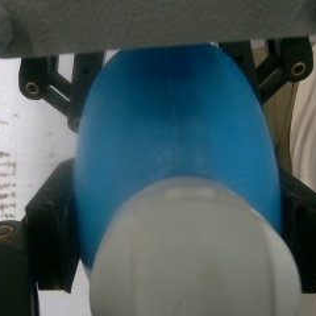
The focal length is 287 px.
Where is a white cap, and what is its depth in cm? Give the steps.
Location: (195, 254)
Endpoints: (100, 246), (286, 246)
Size in pixels = 286 - 100 = 186 px
Actual size ≈ 3.6 cm
Distance from the camera = focal length × actual size / size in pixels = 287 × 3.6 / 186 = 5.6 cm
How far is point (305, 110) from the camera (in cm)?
40.0
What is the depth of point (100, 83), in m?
0.08
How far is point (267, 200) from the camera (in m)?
0.07
